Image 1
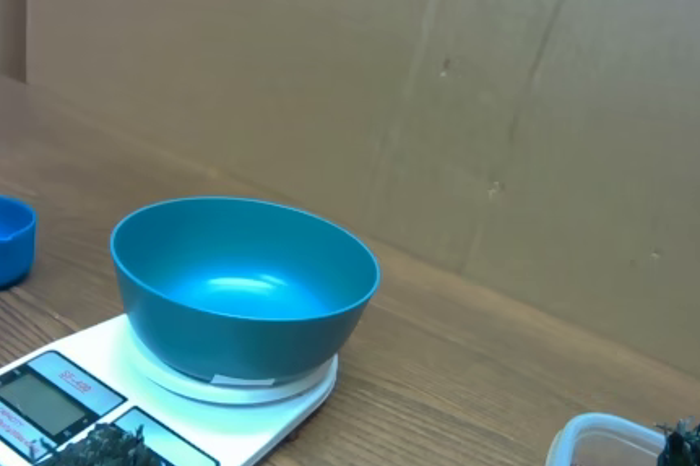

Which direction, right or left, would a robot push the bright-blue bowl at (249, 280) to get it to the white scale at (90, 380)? left
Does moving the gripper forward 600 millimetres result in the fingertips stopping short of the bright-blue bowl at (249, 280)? no
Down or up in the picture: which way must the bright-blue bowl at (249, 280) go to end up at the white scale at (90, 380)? down
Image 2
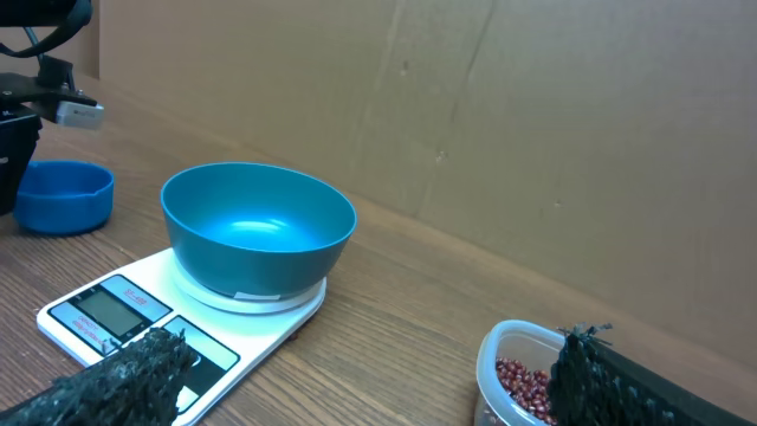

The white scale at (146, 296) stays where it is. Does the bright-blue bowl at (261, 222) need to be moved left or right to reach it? left
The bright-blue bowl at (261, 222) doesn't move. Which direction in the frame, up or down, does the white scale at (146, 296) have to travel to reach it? up
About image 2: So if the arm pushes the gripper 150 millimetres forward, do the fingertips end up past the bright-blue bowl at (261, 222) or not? no
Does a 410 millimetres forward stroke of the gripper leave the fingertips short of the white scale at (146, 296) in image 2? no
